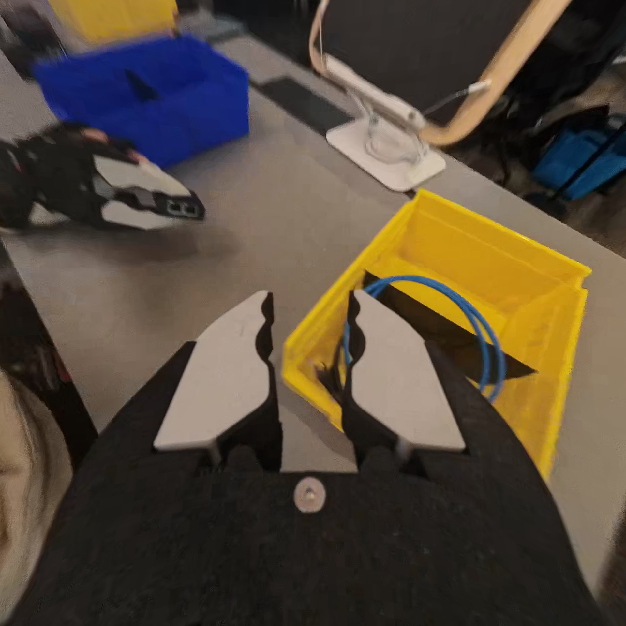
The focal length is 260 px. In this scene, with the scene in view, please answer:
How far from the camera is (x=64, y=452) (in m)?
0.33

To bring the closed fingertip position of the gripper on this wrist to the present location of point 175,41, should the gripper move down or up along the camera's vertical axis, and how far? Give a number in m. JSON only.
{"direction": "up", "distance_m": 0.532}

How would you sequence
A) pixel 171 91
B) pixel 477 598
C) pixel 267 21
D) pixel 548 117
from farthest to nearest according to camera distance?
pixel 548 117, pixel 267 21, pixel 171 91, pixel 477 598

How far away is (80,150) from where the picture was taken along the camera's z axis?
0.27 m

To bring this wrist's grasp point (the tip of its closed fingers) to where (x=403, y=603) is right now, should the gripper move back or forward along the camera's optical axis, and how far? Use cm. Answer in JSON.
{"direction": "back", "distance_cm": 10.6}

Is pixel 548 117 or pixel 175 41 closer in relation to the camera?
pixel 175 41

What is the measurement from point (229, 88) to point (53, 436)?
597 mm

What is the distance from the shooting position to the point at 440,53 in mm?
347

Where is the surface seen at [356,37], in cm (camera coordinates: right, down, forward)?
(6.7, -42.4, 40.3)

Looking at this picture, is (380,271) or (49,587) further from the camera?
(380,271)

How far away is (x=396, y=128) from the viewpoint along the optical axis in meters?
0.60

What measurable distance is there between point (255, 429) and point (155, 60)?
761 mm

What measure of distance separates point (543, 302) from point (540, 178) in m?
1.89

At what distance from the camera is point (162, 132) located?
43.7 centimetres

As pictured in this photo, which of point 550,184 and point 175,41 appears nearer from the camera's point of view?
point 175,41

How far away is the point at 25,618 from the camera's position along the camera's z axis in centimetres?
3.9

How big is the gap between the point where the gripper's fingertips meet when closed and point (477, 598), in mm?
120

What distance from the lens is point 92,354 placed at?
318 mm

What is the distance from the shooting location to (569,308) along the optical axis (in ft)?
0.91

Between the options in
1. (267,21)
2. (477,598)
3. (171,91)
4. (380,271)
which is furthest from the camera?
(267,21)

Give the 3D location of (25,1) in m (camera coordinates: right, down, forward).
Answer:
(-0.924, -1.002, 0.844)

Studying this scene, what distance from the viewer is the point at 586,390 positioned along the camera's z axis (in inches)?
13.16

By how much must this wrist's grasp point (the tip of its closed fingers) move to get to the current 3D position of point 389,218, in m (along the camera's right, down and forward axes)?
(0.137, -0.159, 0.324)

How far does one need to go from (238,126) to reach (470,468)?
2.134ft

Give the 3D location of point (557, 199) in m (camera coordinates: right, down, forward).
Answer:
(1.496, -0.694, 1.608)

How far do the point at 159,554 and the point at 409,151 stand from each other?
67.9 cm

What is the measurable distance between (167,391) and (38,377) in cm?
44.6
